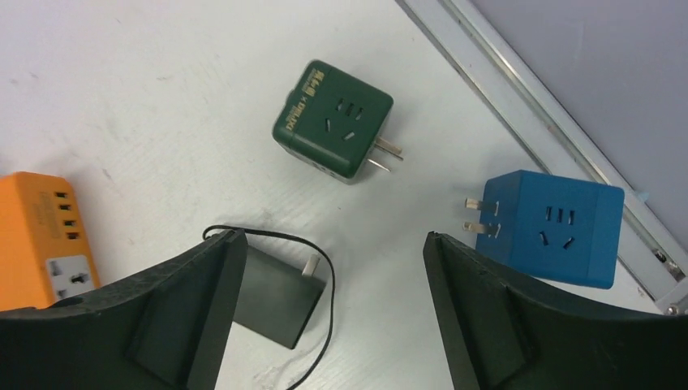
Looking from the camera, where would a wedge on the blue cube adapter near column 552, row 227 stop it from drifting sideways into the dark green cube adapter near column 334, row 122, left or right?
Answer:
left
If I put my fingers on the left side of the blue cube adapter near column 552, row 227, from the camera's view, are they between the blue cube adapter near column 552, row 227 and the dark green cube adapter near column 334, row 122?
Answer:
yes
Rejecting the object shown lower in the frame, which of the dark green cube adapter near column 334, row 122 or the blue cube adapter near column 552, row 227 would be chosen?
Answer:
the dark green cube adapter
